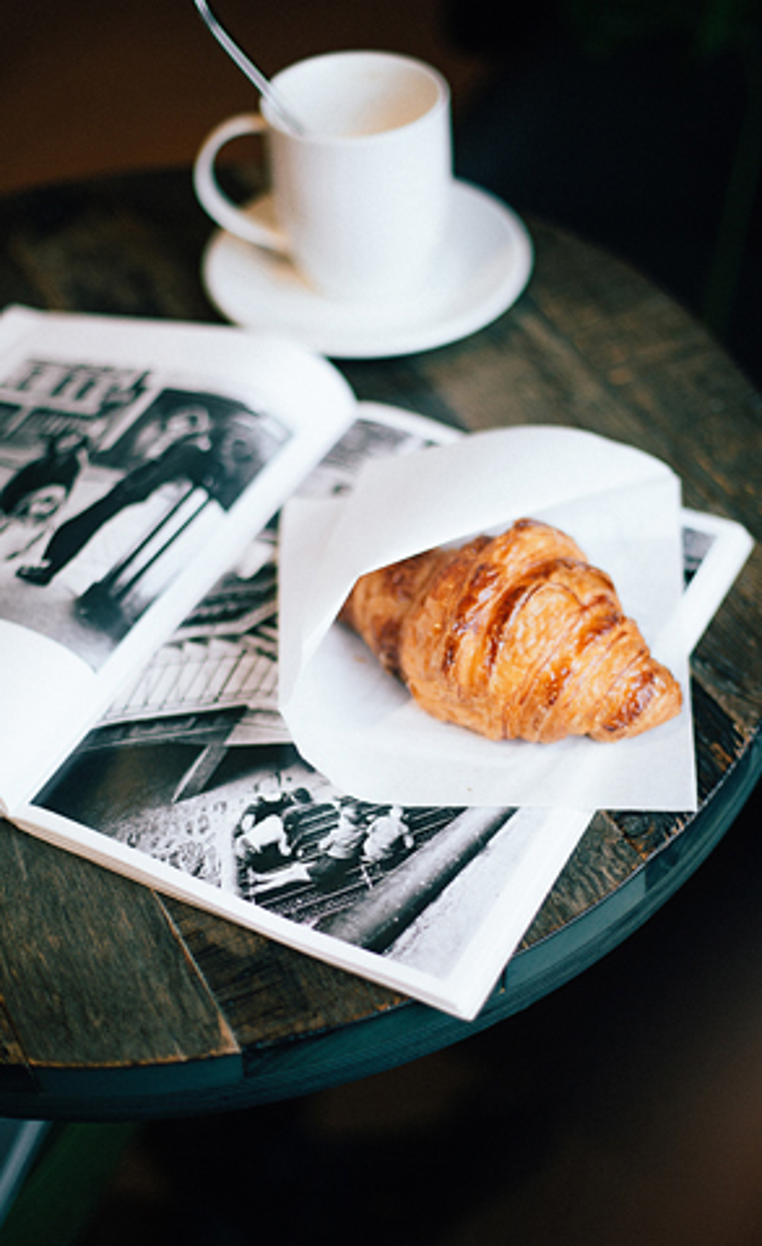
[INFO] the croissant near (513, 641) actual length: 12.5 cm.
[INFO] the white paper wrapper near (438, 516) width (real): 16.7 cm.
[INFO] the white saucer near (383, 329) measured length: 15.6 cm.
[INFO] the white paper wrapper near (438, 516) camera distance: 56.0 cm.
